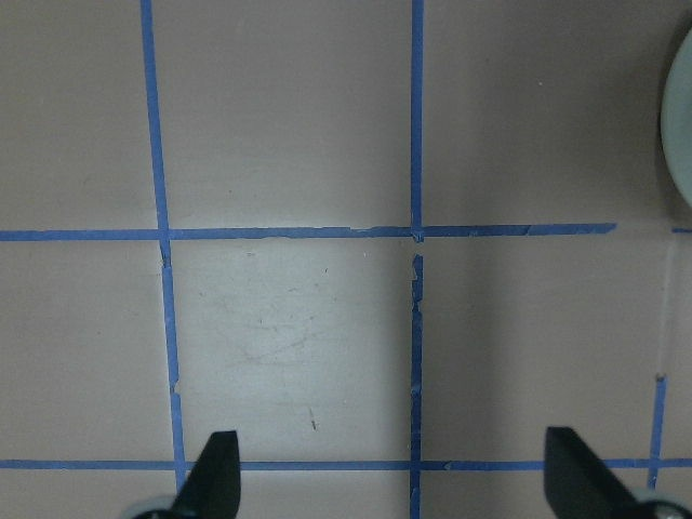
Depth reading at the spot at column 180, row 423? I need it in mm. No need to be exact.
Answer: 504 mm
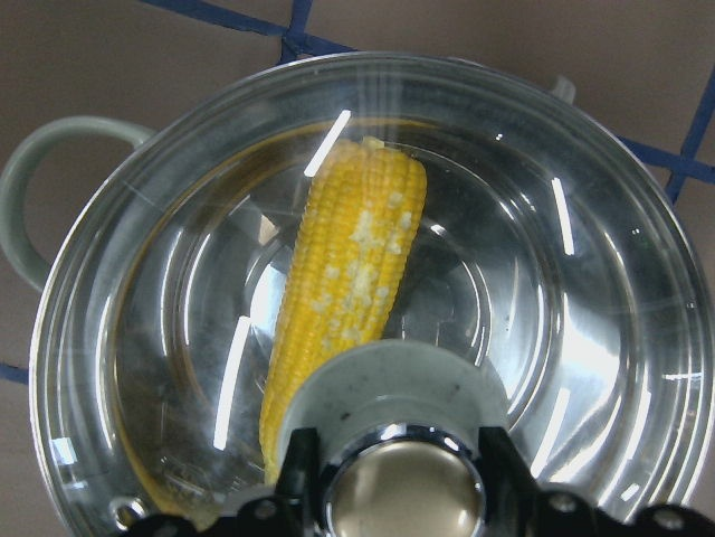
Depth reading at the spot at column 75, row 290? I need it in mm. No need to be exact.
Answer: 184 mm
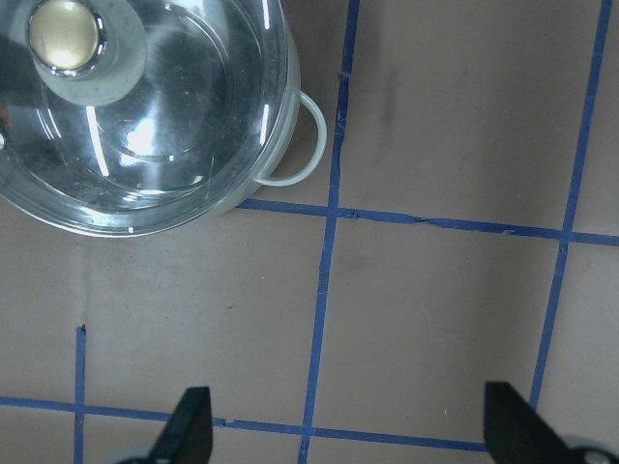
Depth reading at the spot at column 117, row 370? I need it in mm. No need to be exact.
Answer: 472 mm
